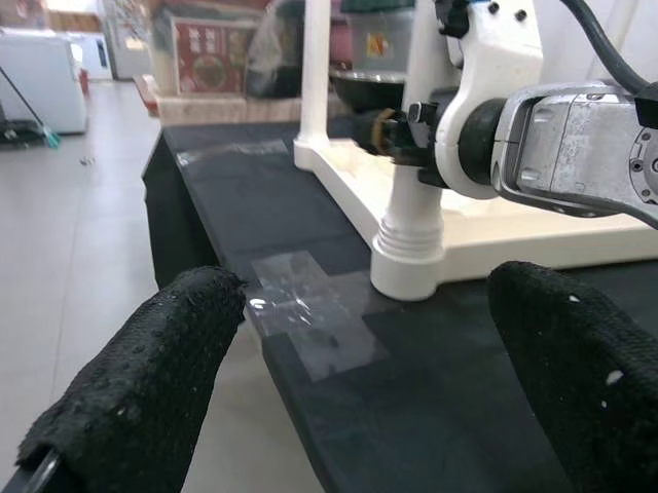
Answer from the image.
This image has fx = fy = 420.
(1) Tell me if the point at (216, 300) is farther away than the point at (234, 61).
Solution: No.
(2) Which one is less deep in the scene, the point at (469, 180) or the point at (247, 249)?
Solution: The point at (469, 180).
(3) How far does the point at (346, 405) lie from the point of view of this shot? No need to be exact. Say it as you would aloud.
Solution: Two hundred twenty-nine millimetres.
(4) Going by depth from the camera, is the point at (212, 155) the nearer one relative to the point at (547, 116)?
Solution: No.
